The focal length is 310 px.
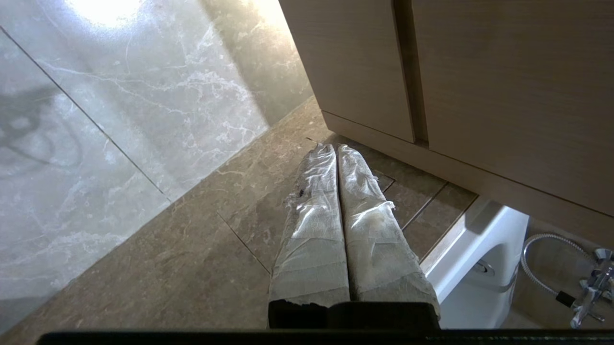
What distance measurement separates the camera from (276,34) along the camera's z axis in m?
0.84

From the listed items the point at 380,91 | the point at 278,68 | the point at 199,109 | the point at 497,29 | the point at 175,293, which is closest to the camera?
the point at 497,29

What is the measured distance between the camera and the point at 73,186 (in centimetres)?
68.0

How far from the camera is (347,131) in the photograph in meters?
0.71

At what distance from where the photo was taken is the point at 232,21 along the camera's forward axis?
75.4 centimetres

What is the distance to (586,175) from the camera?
0.35 metres

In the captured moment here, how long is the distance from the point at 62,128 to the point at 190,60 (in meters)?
0.30

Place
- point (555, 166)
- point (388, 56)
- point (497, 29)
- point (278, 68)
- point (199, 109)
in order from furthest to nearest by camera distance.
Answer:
point (278, 68) > point (199, 109) > point (388, 56) > point (555, 166) > point (497, 29)

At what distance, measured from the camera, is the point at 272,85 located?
2.915 feet

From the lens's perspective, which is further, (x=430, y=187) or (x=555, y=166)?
(x=430, y=187)

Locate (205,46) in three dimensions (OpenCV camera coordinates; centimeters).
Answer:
(-24.3, -31.0, 73.7)

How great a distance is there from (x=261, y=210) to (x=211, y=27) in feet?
1.47

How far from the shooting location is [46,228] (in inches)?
26.76

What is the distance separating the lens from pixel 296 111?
0.94 m

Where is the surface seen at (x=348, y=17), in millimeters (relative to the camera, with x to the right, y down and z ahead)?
(64, -243, 473)

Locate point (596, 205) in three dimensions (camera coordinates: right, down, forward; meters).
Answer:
(0.345, 0.035, 0.364)

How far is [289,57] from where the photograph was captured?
2.913 feet

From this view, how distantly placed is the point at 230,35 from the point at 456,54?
22.52 inches

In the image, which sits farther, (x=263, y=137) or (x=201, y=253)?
(x=263, y=137)

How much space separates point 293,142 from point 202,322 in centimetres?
47.2

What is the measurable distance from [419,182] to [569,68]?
317mm

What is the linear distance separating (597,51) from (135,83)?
760mm

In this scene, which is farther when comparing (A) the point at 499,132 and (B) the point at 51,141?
(B) the point at 51,141
